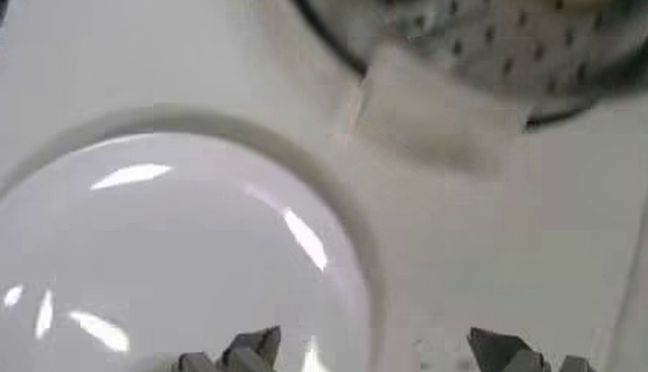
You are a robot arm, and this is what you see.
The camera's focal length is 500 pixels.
<question>Give me the range from the camera to the steamer @ x=471, y=29. Use centimeters. Answer in JSON.</question>
<answer>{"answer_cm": 30.6}</answer>
